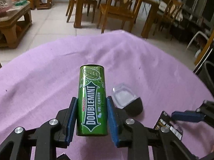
Question: The green Doublemint gum tin seen at [92, 100] — how wide is it in reality?
Answer: 0.03 m

Question: How far is the green Doublemint gum tin seen at [92, 100] from where the picture was taken?
[A] 0.07 m
[B] 0.18 m
[C] 0.05 m
[D] 0.11 m
Answer: [D] 0.11 m

